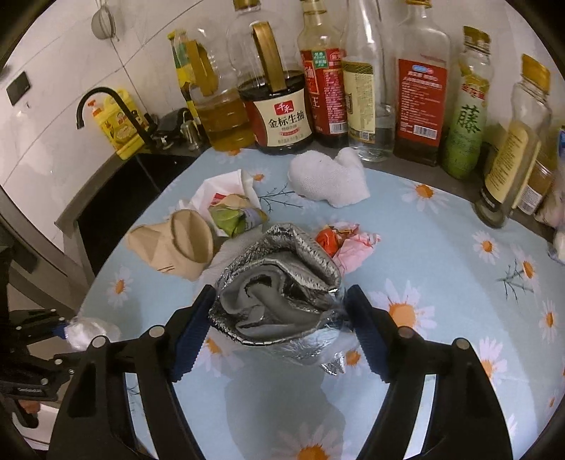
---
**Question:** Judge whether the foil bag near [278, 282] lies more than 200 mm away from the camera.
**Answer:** no

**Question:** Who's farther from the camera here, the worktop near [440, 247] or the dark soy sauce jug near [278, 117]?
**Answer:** dark soy sauce jug

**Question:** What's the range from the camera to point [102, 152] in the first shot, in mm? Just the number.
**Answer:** 527

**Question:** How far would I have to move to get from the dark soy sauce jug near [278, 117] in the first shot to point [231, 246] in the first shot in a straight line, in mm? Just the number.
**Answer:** 199

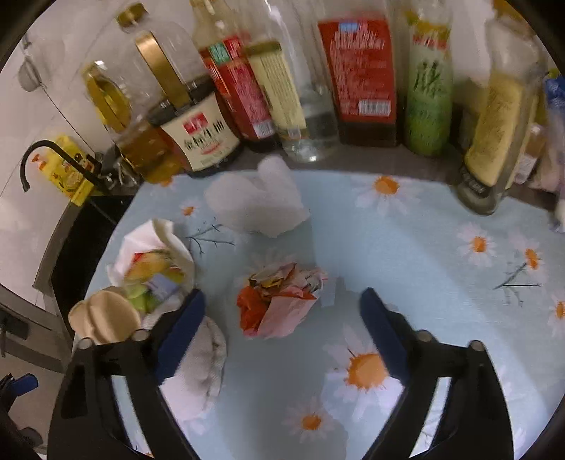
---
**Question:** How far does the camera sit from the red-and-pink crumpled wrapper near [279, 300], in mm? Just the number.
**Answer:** 124

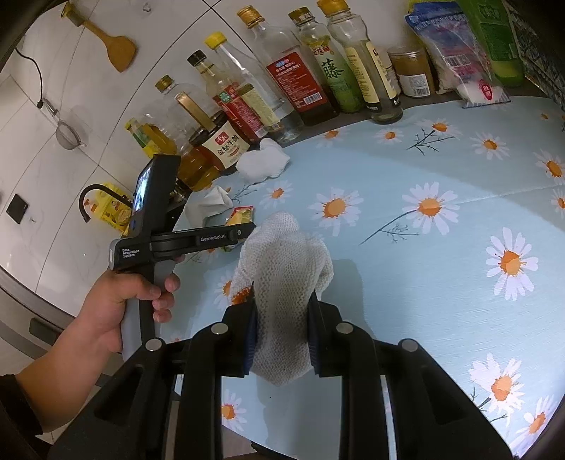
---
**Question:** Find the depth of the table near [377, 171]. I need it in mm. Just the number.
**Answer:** 230

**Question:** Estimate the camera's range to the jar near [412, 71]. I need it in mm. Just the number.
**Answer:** 215

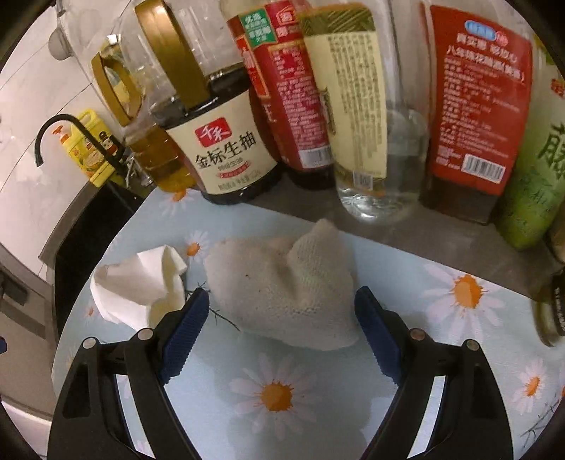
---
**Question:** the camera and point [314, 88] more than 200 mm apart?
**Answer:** no

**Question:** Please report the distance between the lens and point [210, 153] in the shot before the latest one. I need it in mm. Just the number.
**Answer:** 403

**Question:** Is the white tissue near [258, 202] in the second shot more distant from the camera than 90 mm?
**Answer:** yes

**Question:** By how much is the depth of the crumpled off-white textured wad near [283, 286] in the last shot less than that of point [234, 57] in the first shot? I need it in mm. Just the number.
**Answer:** 161

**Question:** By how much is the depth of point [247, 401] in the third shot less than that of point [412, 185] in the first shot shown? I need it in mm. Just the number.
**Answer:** 58

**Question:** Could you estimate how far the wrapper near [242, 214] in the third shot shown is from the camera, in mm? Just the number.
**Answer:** 311

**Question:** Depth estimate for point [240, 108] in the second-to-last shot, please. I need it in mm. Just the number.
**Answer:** 350

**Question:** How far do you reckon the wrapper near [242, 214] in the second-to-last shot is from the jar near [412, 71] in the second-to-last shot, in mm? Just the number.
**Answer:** 353

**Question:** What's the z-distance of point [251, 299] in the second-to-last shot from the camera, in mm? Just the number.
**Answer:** 102

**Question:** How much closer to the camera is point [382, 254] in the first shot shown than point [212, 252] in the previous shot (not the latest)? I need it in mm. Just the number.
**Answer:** 143

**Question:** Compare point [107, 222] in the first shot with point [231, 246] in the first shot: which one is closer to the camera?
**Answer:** point [231, 246] in the first shot

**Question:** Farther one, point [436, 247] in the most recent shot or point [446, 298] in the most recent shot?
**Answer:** point [436, 247] in the most recent shot

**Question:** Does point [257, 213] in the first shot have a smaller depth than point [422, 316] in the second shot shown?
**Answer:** no

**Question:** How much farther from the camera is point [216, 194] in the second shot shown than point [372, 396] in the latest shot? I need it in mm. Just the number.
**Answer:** 87

